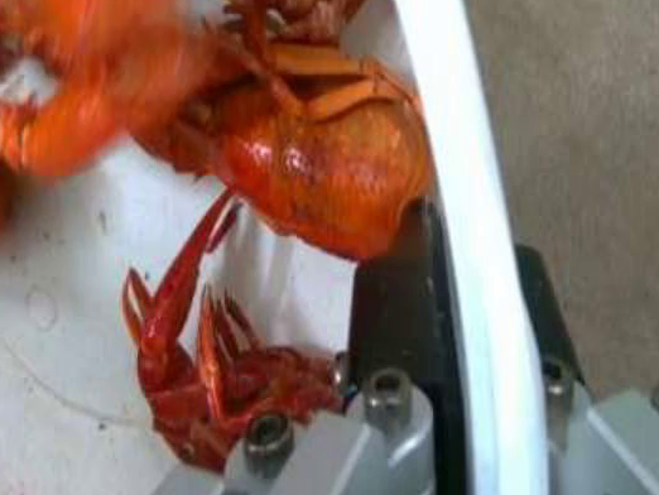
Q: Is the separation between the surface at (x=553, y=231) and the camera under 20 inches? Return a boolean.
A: False
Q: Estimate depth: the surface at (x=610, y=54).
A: Close to 23.7 inches.
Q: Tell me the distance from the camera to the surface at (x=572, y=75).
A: Roughly 24.2 inches.
